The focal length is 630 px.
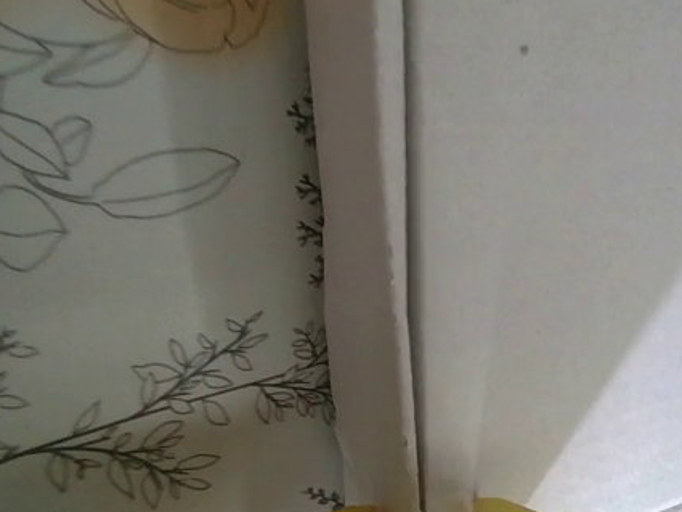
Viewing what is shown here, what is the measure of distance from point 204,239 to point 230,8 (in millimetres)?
33

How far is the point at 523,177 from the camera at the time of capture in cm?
10.3

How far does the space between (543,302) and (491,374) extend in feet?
0.053

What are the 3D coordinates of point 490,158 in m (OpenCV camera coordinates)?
(0.024, -0.016, 0.100)

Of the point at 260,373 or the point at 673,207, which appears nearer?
the point at 260,373

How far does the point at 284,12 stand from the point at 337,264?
1.51 inches

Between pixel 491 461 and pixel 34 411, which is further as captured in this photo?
pixel 491 461

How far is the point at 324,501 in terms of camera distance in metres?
0.107

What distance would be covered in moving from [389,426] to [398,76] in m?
0.053

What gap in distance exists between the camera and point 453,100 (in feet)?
0.315

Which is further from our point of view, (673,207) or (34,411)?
(673,207)

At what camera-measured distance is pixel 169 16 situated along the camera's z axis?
0.288 feet

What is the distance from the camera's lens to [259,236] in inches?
3.83

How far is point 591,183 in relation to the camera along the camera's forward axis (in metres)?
0.109

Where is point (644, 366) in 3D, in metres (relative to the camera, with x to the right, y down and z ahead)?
(0.062, 0.023, 0.121)

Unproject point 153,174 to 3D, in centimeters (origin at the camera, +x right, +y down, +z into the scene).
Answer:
(-2.5, -1.1, 8.8)

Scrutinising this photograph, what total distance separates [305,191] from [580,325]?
0.183 feet

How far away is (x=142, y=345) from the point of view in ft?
0.289

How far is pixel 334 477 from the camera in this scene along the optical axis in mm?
109

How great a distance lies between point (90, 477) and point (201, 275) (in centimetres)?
3.1

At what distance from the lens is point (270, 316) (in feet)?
0.325
